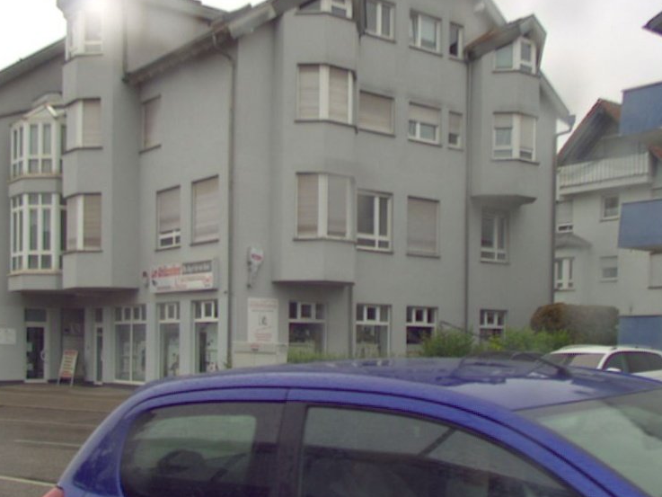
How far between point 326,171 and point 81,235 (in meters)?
8.15

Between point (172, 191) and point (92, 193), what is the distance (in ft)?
8.99

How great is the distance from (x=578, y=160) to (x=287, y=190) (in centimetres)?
2471

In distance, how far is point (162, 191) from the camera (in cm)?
2641

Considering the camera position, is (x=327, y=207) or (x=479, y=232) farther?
(x=479, y=232)

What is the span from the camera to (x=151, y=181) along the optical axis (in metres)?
26.8

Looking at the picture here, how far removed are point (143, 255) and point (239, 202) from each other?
5072 mm

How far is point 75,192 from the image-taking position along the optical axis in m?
26.9

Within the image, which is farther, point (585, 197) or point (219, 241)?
point (585, 197)

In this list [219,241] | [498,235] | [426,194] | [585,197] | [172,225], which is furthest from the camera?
[585,197]

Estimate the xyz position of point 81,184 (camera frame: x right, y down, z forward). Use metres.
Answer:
(-7.51, -1.86, 26.84)

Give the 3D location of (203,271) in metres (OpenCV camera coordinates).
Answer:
(-3.43, 0.60, 24.00)

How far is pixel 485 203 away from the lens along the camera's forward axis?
2983 centimetres

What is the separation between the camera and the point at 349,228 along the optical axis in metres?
24.6

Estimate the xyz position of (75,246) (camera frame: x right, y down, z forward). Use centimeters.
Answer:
(-773, -7, 2680)

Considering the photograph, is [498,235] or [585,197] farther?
[585,197]

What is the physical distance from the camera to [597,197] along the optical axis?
42.7m

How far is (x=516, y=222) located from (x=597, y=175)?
12779mm

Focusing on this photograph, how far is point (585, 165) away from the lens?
42.5 meters

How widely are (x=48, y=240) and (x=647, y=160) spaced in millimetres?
25728

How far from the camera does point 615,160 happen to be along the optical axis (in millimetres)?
41336

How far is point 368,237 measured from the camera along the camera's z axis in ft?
87.0

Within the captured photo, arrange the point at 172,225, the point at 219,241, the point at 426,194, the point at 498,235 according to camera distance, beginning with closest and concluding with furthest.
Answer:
1. the point at 219,241
2. the point at 172,225
3. the point at 426,194
4. the point at 498,235
